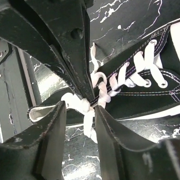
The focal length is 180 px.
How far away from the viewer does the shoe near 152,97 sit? 191 millimetres
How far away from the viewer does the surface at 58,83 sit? 319 millimetres
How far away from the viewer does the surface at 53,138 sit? 84 millimetres
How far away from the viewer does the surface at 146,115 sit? 201 millimetres
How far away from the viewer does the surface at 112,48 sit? 258 millimetres
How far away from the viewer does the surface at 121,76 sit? 182 millimetres
